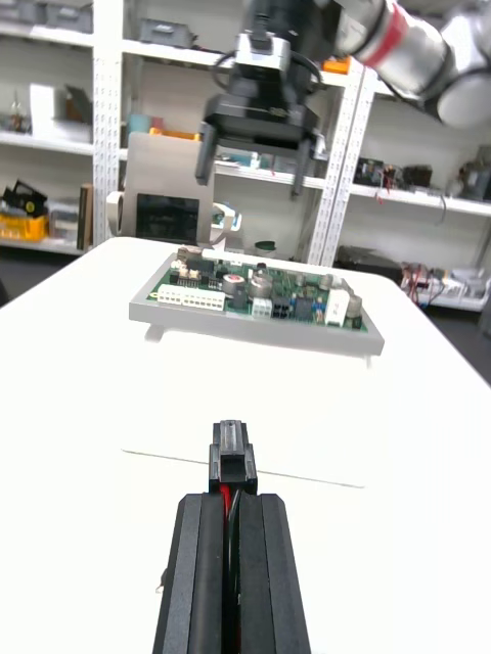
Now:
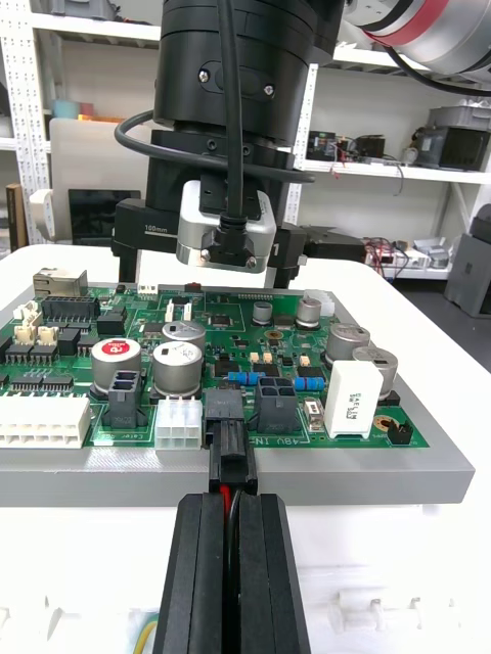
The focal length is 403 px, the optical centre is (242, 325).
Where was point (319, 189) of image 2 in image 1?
[363, 213]
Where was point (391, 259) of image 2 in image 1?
[427, 285]
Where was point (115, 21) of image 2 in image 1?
[192, 50]
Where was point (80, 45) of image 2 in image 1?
[158, 66]
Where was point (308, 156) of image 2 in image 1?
[355, 181]
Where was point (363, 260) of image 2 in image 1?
[399, 282]
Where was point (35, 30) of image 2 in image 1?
[123, 54]
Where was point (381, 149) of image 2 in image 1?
[427, 179]
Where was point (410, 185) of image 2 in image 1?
[452, 216]
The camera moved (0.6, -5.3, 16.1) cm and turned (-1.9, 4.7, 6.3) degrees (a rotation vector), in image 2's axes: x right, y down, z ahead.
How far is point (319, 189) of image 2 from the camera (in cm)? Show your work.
Same point in image 1: (363, 213)
Lens distortion: small
With the camera's turn undone = (363, 213) rotated by (1.9, -4.7, -6.3) degrees = (315, 190)
Parallax in x = 315 - 319 = -4 px, too small to triangulate
Depth ≈ 263.5 cm
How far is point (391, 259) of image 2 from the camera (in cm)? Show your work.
Same point in image 1: (427, 285)
Lens distortion: small
With the camera's turn undone = (427, 285) rotated by (1.9, -4.7, -6.3) degrees = (383, 255)
Parallax in x = 383 - 391 = -8 px, too small to triangulate
Depth ≈ 257.8 cm
